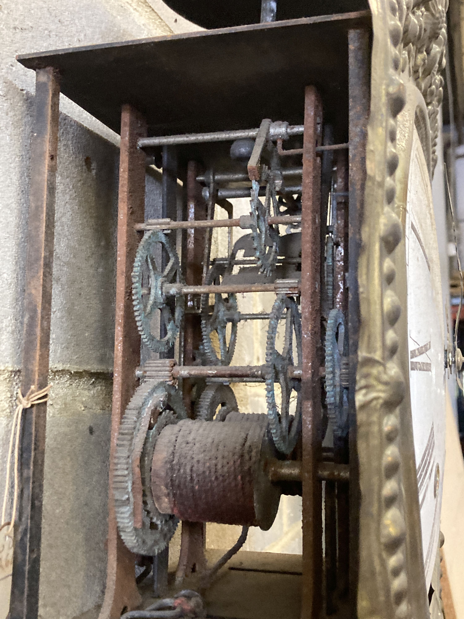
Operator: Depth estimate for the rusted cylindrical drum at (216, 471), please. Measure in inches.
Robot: About 16.7 inches.
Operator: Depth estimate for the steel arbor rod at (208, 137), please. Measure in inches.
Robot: About 17.5 inches.
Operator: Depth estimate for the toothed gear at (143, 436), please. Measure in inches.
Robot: About 16.6 inches.
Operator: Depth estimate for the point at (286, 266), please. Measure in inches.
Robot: About 19.9 inches.
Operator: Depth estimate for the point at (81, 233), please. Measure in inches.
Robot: About 18.8 inches.
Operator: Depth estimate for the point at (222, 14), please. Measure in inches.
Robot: About 20.6 inches.
